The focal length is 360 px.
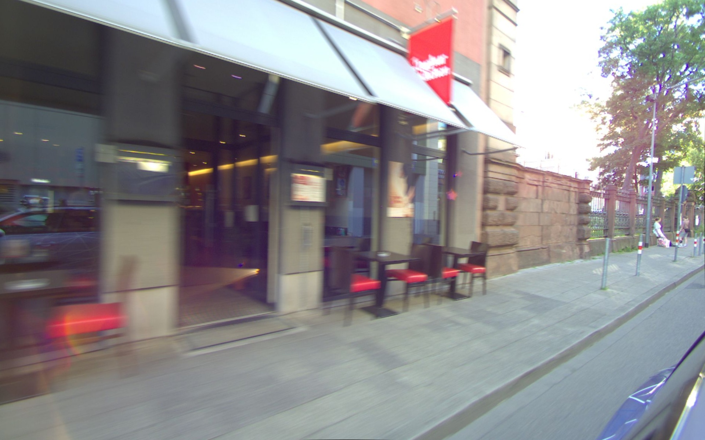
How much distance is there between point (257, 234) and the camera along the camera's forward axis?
5575 mm

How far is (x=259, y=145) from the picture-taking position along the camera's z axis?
5523mm

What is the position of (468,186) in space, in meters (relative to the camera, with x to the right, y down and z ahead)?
(2.31, -0.54, 6.96)

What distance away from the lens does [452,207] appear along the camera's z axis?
681 cm

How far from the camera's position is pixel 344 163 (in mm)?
9796

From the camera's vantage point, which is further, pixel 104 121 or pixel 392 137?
pixel 392 137

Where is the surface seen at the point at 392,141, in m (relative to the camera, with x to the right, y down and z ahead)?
(0.68, -1.09, 5.58)

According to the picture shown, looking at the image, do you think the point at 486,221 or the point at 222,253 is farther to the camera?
the point at 486,221

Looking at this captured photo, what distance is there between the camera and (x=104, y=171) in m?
3.31

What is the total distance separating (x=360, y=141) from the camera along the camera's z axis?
5.35 metres

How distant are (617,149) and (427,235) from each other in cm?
2413

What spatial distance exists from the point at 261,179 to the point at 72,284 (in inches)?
103

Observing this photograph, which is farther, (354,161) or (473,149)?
(354,161)

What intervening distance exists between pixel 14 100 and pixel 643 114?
24009mm

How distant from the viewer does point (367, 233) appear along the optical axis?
6.47 metres

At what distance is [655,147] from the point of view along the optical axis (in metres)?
21.4

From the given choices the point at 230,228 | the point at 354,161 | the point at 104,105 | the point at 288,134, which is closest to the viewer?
the point at 104,105

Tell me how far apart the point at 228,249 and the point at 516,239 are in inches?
248

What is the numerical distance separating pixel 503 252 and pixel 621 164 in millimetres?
17801

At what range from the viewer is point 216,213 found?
6110 millimetres

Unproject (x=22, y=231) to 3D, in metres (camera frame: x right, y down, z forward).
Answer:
(-5.09, 0.24, 5.70)

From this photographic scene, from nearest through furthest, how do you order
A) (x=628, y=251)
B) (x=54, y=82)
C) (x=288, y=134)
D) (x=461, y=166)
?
(x=54, y=82), (x=288, y=134), (x=461, y=166), (x=628, y=251)

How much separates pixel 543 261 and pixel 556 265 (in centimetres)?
32
